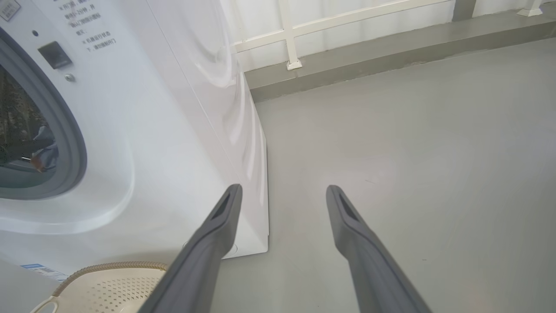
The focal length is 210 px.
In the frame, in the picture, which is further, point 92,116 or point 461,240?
point 461,240

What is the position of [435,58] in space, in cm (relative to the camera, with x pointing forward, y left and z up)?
(94.3, -72.3, 52.0)

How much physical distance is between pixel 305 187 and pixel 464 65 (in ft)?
2.961

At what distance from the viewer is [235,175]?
0.365 meters

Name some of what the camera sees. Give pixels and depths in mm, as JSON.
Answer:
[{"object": "raised curb", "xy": [391, 52], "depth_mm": 954}, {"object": "machine", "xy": [152, 130], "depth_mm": 246}, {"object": "white railing", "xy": [291, 43], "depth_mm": 1015}]

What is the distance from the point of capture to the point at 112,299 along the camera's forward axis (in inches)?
18.21

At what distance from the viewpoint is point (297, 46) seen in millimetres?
1130

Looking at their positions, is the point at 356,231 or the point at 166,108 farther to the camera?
the point at 166,108

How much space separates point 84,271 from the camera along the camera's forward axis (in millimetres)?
420

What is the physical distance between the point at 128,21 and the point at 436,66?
116.0 centimetres

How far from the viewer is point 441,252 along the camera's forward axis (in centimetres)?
41.7

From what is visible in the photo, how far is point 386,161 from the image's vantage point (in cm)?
61.5

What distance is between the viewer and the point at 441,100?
2.458 feet

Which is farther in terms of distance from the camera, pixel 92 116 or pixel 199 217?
pixel 199 217

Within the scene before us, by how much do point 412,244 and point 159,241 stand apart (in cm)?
51.7

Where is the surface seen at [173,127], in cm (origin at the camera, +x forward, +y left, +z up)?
(24.5, 11.9, 5.3)

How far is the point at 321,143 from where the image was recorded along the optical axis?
74.5 centimetres

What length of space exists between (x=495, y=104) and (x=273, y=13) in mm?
959
